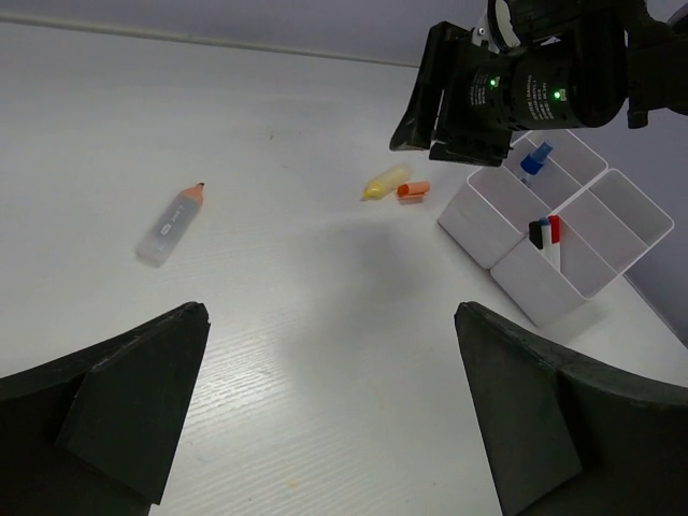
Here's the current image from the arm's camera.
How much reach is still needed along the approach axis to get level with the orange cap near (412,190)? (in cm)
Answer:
Approx. 31.5 cm.
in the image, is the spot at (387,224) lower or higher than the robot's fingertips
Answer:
Higher.
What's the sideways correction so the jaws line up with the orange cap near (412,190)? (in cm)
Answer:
Right by 8.7 cm.
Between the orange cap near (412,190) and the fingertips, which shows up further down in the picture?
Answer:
The fingertips.
